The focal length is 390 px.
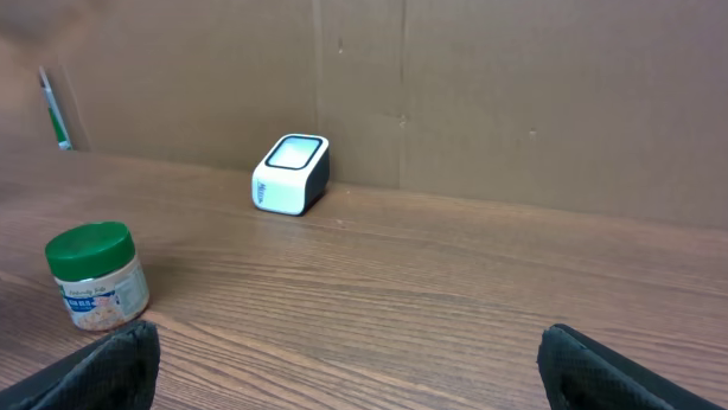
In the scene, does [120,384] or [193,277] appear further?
[193,277]

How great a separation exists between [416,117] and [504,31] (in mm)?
169

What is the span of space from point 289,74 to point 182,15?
235 mm

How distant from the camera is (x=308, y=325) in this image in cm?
36.5

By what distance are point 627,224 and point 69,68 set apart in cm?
112.4

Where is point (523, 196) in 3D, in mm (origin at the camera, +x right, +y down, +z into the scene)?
(247, -14, 599)

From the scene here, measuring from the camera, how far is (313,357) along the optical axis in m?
0.331

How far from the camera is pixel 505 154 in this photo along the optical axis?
58.2 centimetres

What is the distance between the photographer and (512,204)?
0.602 m

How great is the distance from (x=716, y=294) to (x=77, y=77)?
116.6cm

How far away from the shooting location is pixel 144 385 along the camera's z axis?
0.087 meters

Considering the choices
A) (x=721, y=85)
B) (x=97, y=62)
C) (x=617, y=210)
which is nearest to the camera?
(x=721, y=85)

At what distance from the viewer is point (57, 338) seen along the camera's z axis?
349 millimetres

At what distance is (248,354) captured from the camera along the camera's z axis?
33.2cm

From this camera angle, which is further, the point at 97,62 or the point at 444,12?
the point at 97,62

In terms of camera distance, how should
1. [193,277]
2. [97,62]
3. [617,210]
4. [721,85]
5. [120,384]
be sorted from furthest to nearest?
1. [97,62]
2. [617,210]
3. [721,85]
4. [193,277]
5. [120,384]

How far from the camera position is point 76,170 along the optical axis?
0.757m

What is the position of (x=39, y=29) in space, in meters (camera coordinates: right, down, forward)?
(-0.710, -0.386, 0.820)

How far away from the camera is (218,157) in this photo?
0.779 metres

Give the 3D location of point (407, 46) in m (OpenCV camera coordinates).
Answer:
(0.064, -0.233, 0.564)

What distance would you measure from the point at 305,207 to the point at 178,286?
20.5cm

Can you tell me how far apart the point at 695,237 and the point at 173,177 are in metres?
0.830
